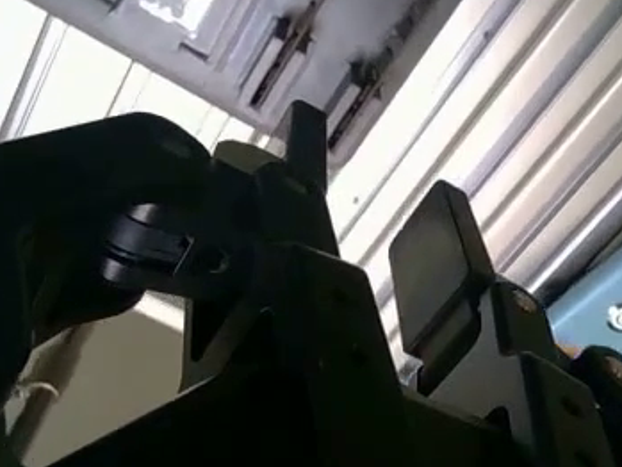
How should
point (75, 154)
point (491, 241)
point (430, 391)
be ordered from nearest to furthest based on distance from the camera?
point (75, 154) → point (430, 391) → point (491, 241)

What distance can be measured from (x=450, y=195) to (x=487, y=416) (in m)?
0.057

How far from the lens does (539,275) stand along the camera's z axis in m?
0.356

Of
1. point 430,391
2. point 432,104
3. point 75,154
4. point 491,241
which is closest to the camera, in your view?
point 75,154

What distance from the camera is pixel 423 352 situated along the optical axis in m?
0.127

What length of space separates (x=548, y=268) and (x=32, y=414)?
36.4cm

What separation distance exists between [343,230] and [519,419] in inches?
10.35

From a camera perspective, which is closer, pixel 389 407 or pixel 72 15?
pixel 389 407

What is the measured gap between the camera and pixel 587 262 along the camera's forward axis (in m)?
0.351

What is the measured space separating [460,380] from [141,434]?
0.187 feet

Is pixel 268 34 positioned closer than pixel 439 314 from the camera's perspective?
No

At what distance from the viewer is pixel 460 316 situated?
121mm

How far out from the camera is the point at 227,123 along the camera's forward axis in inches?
12.72

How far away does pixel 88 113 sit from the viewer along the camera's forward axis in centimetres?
32.4

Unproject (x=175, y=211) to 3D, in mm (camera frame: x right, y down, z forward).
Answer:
(-18, -3, 98)

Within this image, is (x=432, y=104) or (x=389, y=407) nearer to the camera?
(x=389, y=407)

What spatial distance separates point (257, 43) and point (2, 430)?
0.239m

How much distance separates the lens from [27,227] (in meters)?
0.083

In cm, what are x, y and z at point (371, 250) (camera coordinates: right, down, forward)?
(3.1, 0.8, 35.5)

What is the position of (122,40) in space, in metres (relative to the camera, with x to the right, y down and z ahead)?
(-0.079, -0.082, 0.297)

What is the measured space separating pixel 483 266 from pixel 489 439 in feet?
0.145

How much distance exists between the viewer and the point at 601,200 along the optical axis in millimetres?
333

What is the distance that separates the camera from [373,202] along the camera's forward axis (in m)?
0.341
